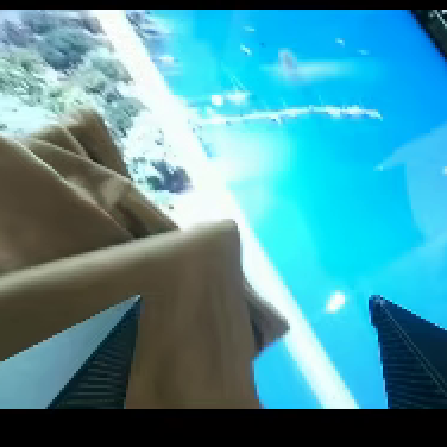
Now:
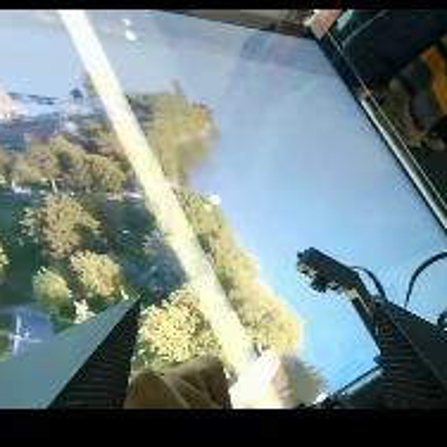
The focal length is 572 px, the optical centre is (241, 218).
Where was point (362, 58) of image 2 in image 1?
out of view
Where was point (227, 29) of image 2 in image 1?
out of view
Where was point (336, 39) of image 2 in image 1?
out of view
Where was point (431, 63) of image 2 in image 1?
out of view
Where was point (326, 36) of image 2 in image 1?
out of view
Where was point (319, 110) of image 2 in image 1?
out of view
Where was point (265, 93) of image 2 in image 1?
out of view
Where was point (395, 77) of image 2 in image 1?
out of view
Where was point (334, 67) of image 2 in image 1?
out of view
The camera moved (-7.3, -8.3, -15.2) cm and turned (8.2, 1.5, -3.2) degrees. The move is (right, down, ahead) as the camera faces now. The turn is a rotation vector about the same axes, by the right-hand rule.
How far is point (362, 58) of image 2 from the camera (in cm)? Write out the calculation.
Same point in image 1: out of view, so can't triangulate
Estimated depth ≈ 99.8 cm
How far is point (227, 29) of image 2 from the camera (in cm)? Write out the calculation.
Same point in image 1: out of view, so can't triangulate
Estimated depth ≈ 80.3 cm
